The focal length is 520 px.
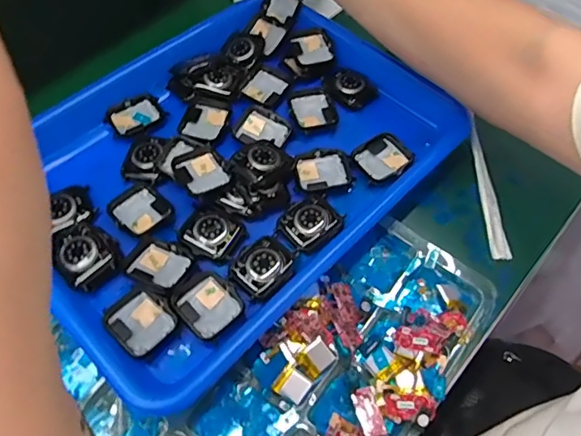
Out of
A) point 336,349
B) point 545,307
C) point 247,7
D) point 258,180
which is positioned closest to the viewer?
point 336,349

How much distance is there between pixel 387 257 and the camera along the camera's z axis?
383mm

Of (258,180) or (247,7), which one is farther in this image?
(247,7)

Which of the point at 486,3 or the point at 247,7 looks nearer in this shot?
the point at 486,3

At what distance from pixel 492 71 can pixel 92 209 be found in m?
0.292

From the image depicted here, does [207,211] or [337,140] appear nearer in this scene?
[207,211]

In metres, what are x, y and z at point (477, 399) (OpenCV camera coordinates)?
(0.166, 0.161, 0.466)

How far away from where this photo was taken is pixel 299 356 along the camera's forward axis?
1.097 feet

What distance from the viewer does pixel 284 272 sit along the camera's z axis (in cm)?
35.2

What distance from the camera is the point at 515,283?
36.9cm

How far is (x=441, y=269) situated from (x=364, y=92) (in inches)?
6.34

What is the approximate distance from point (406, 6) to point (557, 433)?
29.6 cm

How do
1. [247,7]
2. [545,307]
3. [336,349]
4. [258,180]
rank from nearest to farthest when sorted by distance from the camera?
1. [336,349]
2. [258,180]
3. [247,7]
4. [545,307]

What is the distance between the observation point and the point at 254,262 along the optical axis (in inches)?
13.94

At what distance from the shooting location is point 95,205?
37.9cm

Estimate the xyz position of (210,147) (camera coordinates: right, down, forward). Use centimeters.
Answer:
(-6.1, -5.4, 40.0)

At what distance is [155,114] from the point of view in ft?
1.404

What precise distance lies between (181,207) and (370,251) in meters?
0.142

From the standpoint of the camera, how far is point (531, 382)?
1.507 feet

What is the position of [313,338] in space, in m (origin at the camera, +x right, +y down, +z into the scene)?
(0.015, 0.078, 0.338)

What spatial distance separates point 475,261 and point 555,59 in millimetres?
150

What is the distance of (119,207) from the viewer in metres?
0.381

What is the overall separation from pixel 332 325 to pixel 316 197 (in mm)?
95
